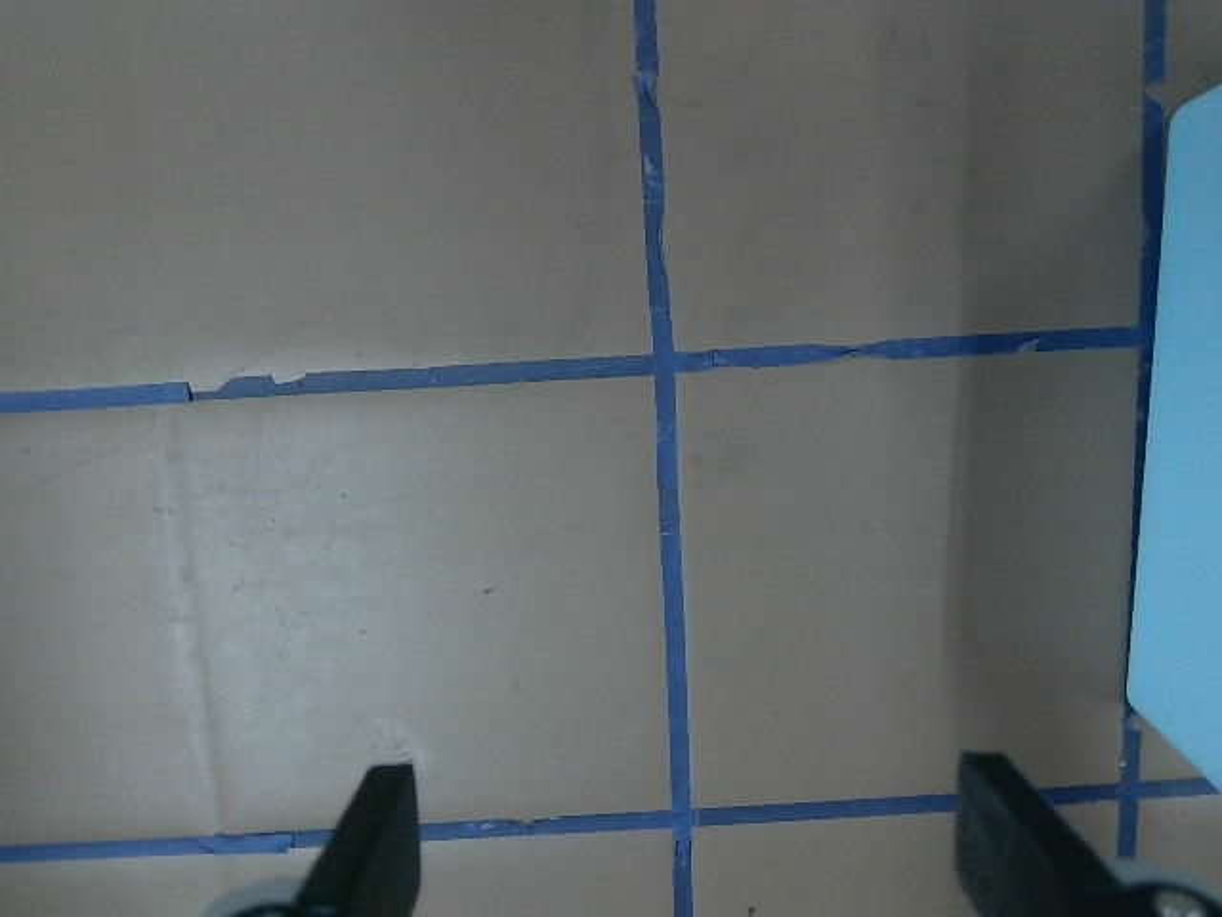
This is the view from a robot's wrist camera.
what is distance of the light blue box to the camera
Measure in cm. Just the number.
40.7
